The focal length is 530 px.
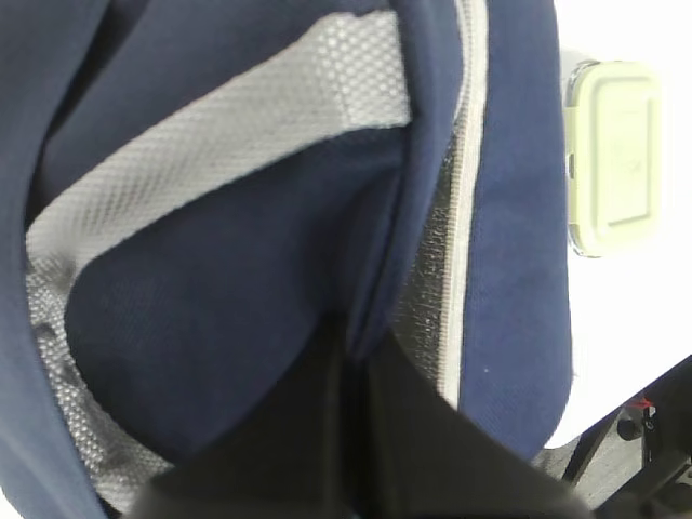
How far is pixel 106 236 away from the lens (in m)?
0.115

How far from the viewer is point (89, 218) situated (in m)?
0.111

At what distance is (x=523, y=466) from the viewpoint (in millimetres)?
64

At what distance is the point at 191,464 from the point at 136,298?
0.066 m

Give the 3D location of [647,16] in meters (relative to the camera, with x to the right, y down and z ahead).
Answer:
(0.253, -0.189, 0.450)

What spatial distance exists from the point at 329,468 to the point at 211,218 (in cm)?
6.6

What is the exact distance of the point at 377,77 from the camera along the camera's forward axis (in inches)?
3.70

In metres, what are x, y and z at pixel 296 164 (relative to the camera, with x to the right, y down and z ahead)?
(-0.010, -0.015, 0.107)

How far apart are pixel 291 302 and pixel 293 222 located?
0.019 metres

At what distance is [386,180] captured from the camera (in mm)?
105

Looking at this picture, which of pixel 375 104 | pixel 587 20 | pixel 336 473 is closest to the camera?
pixel 336 473

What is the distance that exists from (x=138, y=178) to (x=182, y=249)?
18mm

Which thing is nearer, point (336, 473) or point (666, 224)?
point (336, 473)

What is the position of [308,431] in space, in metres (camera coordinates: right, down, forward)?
(-0.005, 0.025, 0.071)

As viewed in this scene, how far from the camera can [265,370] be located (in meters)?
0.122

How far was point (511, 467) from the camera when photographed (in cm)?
6.4

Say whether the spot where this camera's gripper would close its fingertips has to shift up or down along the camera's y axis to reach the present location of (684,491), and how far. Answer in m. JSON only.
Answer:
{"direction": "down", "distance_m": 0.214}

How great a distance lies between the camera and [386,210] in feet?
0.342

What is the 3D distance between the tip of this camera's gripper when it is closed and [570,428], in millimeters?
403

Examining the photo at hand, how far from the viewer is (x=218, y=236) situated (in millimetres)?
115

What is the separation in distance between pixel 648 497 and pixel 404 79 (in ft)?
1.891

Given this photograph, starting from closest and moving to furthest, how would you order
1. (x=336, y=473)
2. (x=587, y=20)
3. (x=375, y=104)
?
(x=336, y=473) < (x=375, y=104) < (x=587, y=20)

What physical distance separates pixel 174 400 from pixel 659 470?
22.82 inches

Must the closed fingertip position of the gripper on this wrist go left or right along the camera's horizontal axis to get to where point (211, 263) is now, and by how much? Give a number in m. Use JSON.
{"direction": "left", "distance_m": 0.032}

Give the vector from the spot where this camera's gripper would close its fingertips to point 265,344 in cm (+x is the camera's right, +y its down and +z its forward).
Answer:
(-2.1, -0.8, 0.0)

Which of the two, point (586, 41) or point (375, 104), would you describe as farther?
point (586, 41)

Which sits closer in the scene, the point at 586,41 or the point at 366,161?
the point at 366,161
